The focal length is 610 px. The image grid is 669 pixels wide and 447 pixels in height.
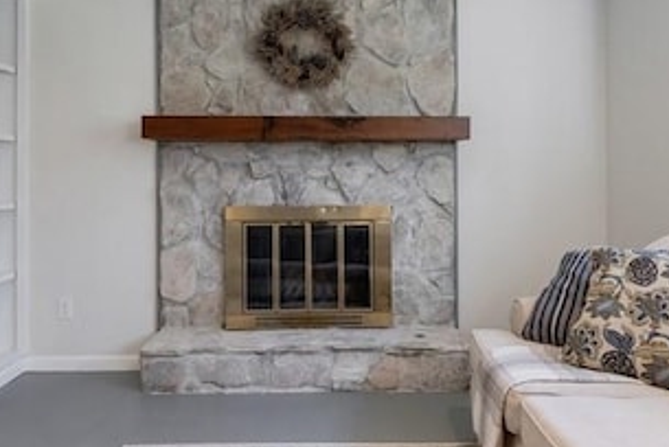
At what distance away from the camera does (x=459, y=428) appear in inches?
108

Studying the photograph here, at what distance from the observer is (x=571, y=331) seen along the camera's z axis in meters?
2.22

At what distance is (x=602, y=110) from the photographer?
3.63 meters

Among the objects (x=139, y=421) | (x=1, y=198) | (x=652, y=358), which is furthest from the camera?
(x=1, y=198)

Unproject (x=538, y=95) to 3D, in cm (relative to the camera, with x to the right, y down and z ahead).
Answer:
(123, -78, 363)

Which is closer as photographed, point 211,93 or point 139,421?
point 139,421

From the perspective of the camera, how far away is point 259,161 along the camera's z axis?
11.7ft

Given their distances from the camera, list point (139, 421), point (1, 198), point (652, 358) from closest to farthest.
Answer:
point (652, 358) → point (139, 421) → point (1, 198)

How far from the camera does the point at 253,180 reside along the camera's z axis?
11.8 ft

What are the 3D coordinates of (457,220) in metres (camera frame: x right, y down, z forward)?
(0.73, -0.03, 3.65)

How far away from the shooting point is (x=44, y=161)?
356cm

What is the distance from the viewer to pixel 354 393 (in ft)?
10.5

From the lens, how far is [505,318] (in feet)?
12.0

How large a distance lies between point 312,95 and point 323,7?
0.51 metres

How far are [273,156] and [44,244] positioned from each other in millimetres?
1430

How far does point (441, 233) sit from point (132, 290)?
185 cm

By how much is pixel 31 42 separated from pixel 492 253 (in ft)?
9.81

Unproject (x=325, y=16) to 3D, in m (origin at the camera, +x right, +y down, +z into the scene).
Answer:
(-0.05, -1.21, 3.48)

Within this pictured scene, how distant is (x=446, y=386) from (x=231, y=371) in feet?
3.67

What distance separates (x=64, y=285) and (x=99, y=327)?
319 mm

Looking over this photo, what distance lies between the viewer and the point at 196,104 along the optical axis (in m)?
3.53

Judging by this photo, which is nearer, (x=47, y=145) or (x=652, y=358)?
(x=652, y=358)
